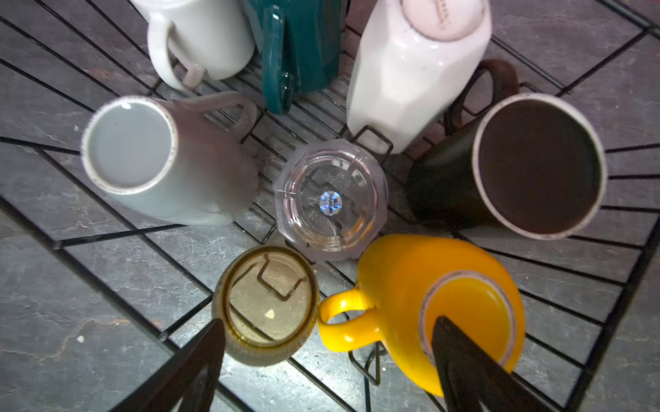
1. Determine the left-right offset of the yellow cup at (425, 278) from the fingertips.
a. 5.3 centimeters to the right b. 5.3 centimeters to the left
a.
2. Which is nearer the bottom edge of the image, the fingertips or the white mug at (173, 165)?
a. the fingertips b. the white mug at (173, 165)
a.
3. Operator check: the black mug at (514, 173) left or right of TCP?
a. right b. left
a.
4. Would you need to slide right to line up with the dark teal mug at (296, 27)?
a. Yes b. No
b.
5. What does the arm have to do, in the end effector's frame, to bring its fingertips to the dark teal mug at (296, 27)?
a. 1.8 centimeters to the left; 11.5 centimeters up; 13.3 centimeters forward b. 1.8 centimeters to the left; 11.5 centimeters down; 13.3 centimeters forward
a.
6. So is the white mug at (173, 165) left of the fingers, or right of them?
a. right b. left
b.
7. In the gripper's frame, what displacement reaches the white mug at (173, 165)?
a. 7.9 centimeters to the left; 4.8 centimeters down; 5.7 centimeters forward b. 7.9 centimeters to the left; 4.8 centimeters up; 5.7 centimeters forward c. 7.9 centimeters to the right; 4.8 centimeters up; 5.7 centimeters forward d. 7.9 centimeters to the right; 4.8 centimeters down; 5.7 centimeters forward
b.
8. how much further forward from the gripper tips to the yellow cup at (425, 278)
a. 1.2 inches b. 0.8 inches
a.
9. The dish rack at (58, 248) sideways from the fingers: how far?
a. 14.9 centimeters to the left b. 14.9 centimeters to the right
a.
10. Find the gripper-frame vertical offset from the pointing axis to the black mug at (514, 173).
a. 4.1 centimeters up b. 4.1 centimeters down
a.
